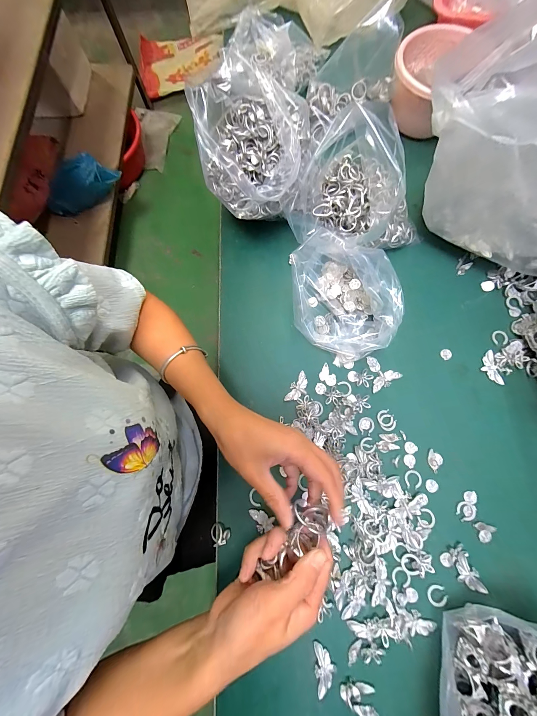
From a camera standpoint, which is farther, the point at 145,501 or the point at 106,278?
the point at 106,278

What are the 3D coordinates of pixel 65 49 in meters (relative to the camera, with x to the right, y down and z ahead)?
(-0.799, -1.215, 1.001)

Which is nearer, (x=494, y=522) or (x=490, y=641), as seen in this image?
(x=490, y=641)

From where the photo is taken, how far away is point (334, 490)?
0.757ft

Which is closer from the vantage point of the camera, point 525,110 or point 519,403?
point 525,110

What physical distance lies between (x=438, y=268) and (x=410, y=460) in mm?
293

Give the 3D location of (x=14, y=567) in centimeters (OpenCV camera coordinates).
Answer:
(-14.5, 11.8, 15.3)

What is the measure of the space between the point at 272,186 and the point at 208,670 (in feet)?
1.565

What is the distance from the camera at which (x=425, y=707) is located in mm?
314

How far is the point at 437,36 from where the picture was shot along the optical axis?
15.84 inches

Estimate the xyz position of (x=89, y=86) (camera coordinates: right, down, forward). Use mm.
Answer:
(-750, -1138, 1072)

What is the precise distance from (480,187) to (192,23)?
626 mm

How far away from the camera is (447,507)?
0.354 m

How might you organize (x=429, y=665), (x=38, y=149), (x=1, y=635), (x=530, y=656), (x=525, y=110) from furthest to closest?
(x=38, y=149)
(x=429, y=665)
(x=530, y=656)
(x=525, y=110)
(x=1, y=635)

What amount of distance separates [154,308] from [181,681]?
0.335 meters

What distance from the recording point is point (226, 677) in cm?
20.2

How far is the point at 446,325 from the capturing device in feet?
1.357

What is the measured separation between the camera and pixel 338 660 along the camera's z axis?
0.320 metres

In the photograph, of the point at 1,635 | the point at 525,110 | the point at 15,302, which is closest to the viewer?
the point at 1,635

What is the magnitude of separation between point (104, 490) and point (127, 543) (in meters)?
0.045

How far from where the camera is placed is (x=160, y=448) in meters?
0.246

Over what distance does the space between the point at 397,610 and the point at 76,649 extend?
0.329 metres

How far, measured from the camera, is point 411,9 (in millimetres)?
500
